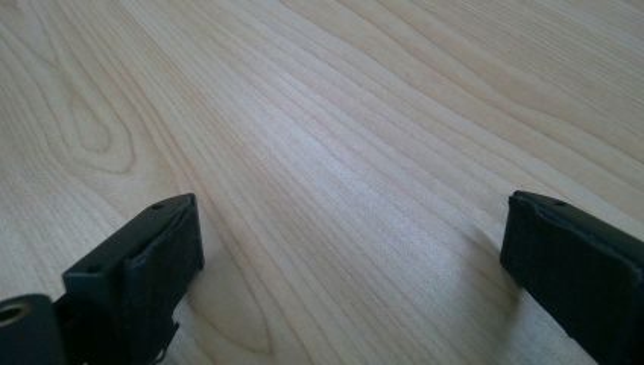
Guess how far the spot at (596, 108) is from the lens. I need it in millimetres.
I'd say 126 mm.
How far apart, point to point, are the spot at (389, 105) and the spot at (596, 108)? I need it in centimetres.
I get 7.9 cm.
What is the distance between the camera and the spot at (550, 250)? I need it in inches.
About 2.7 in.
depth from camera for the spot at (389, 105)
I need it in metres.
The camera is 0.126 m from the spot at (389, 105).
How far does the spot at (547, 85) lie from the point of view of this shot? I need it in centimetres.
I'd estimate 13.1 cm.
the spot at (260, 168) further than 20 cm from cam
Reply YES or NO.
NO
